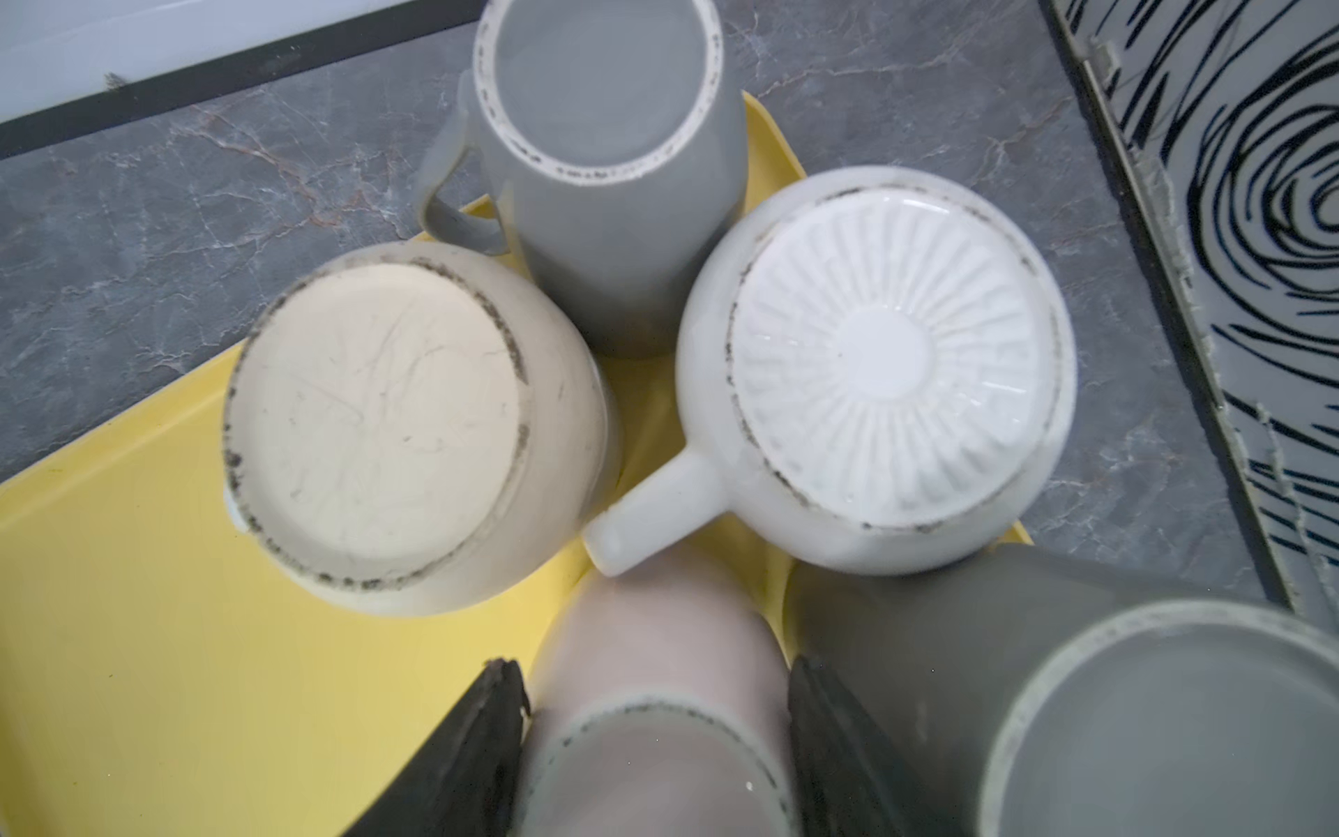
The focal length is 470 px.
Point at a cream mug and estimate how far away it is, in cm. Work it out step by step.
Pixel: (876, 358)
Edges: (675, 370), (1076, 369)
Apparent span = √((1076 − 675)² + (370 − 369)²) = 401 px
Actual span ≈ 8.7 cm
Distance = focal length × actual span / apparent span = 470 × 8.7 / 401 = 10.2 cm
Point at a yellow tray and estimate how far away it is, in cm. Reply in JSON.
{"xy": [206, 704], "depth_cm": 18.5}
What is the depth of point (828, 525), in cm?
10.0
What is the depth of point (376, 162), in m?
0.209
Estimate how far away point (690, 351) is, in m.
0.109
